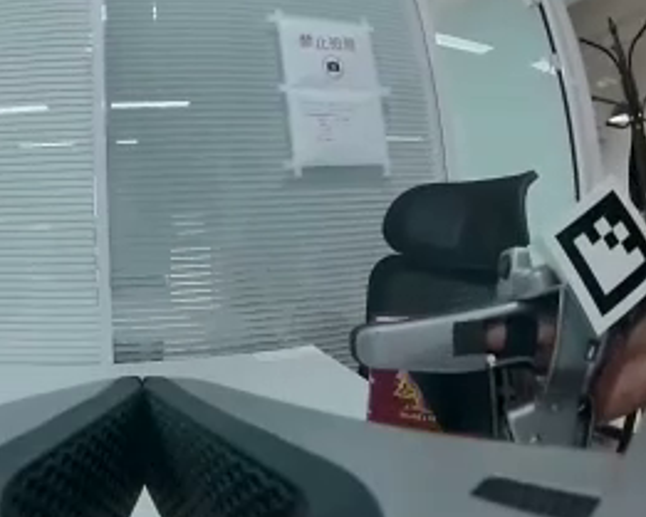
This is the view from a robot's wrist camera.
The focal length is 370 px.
Prompt: Distance of the surface at (112, 53) from the lens (centimeters)? Reply in plain English.
Response: The distance between the lens and the surface at (112, 53) is 78.6cm.

Prompt: Is the surface at (186, 352) farther from the camera than the surface at (35, 149), or is it the other way around? Reply in plain English.
Response: For the surface at (186, 352) versus the surface at (35, 149), the deeper object is the surface at (186, 352).

Prompt: what depth is the surface at (429, 53) at
Use centimeters. Reply in plain English.
Response: Looking through the camera, the surface at (429, 53) is about 128.9cm away.

Prompt: Tell me by how much the surface at (370, 263) is farther from the camera than the surface at (142, 3). Use centimeters. Reply in plain English.
Response: With the surface at (142, 3) set to zero depth, the surface at (370, 263) sits at 40.2cm.

Prompt: What depth would a depth sensor at the camera report for the surface at (419, 204) (centimeters)? Reply in plain English.
Response: The photo places the surface at (419, 204) at a depth of 82.6cm.

Prompt: How far apart, point to point, are the surface at (35, 149) and the surface at (112, 53) (centimeters)? Reply in plain English.
Response: The distance of the surface at (35, 149) from the surface at (112, 53) is about 34.5cm.

